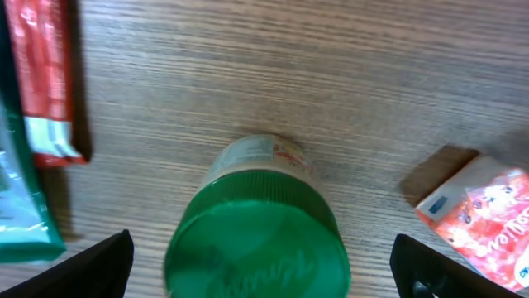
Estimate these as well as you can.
> Quick one: tapping the round green lid to move it nearer the red snack packet at (35, 16). right or left side, as seen in the image?
Right.
> To crop the red snack packet at (35, 16) out of the photo while keeping the round green lid, which edge should you trim from: bottom or top?
Top.
> Is the sign of range_to(the round green lid) minus range_to(the red snack packet at (35, 16)) positive or negative?
Negative.
> Using screen coordinates where y increases downward, is the dy needed to move a cursor from the red snack packet at (35, 16) to the round green lid negative or positive?
Positive.
> If the red snack packet at (35, 16) is towed to the left on screen, is it being pulled toward the round green lid?
No.
